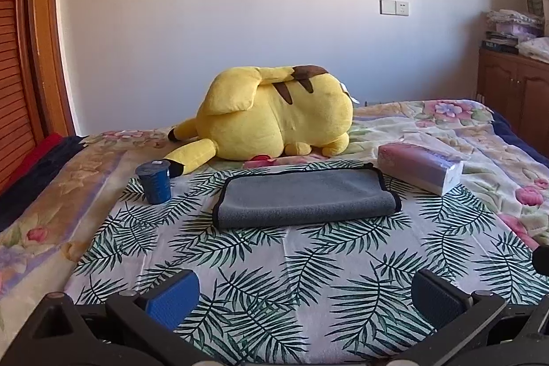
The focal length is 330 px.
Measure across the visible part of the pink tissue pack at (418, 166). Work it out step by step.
True span ≈ 7.5 cm
Edge pixels: (413, 185), (424, 147)
Apparent span = √((424 − 413)² + (185 − 147)²) = 40 px
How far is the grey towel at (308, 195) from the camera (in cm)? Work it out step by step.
True span ≈ 29.4 cm
Edge pixels: (216, 205), (386, 188)
Apparent span = √((386 − 216)² + (205 − 188)²) = 171 px
Distance from the camera = focal length × true span ÷ apparent span = 330 × 29.4 ÷ 171 = 56.7 cm
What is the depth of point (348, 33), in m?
1.623
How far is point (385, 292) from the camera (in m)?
0.368
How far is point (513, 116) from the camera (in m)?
1.511
